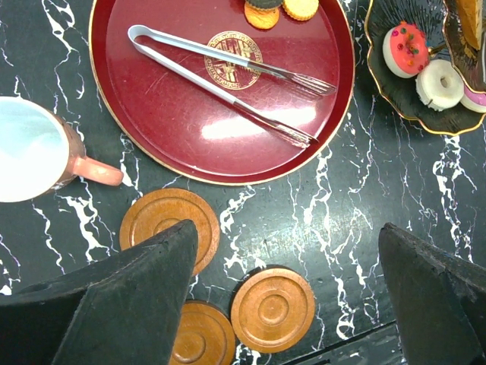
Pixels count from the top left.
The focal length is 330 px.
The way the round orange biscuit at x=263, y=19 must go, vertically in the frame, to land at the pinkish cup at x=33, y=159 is down.
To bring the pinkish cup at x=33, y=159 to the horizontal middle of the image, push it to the right.
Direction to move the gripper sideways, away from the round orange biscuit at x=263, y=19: right.
